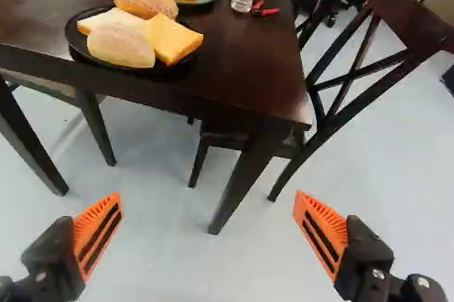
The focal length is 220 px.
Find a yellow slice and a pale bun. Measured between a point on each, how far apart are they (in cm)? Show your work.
Yellow slice: pixel (174, 37), depth: about 41.5 cm
Pale bun: pixel (123, 44), depth: about 34.4 cm
Offset in the image plane: about 8.5 cm
Depth offset = 41.5 - 34.4 = 7.1 cm
Straight-line distance = sqrt(offset in the image plane^2 + depth offset^2) = sqrt(8.5^2 + 7.1^2) = 11.1 cm
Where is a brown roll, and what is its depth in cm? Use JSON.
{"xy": [146, 0], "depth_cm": 44.7}
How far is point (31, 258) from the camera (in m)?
0.105
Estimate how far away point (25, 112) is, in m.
1.107
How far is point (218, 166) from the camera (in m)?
1.144
